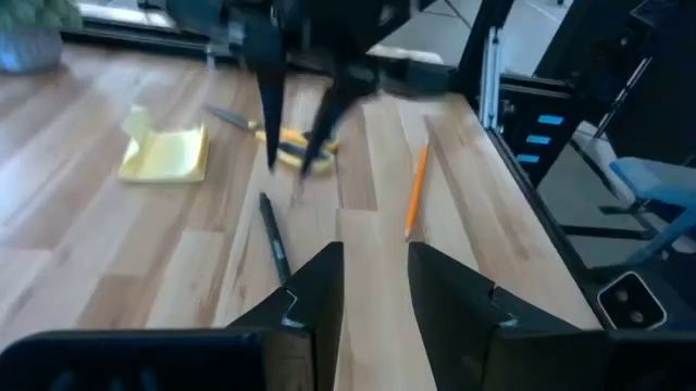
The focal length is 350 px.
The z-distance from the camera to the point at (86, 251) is 28 centimeters.
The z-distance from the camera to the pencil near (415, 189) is 40 centimeters.
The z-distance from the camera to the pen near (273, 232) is 32 centimeters.
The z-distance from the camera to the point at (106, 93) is 45 centimeters.
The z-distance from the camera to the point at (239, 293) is 28 centimeters.
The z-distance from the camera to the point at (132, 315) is 25 centimeters.
